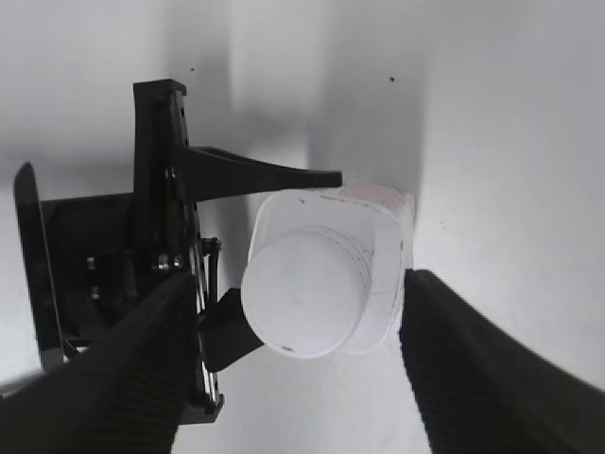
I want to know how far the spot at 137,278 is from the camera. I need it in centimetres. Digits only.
18
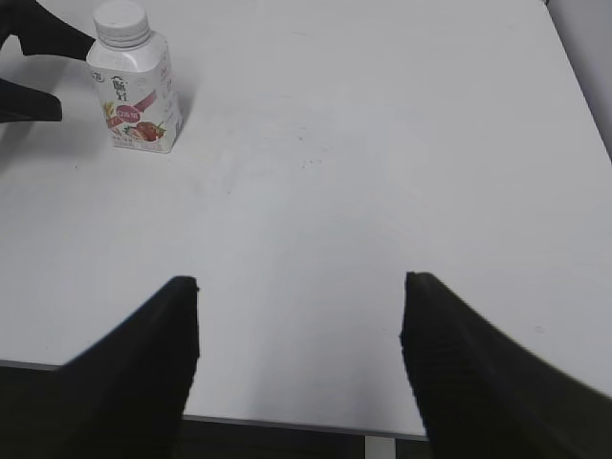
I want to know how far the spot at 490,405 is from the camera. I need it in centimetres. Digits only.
7
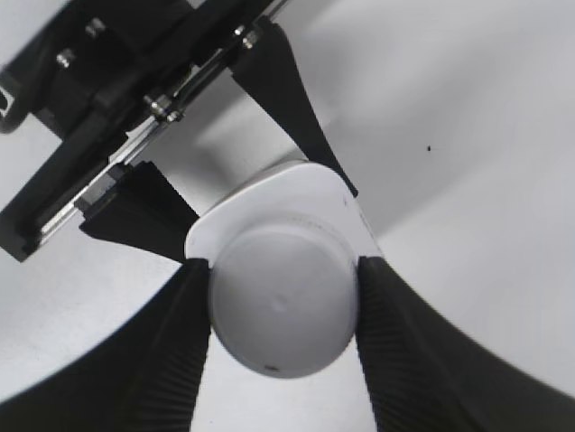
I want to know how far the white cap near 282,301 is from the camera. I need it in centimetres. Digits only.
11
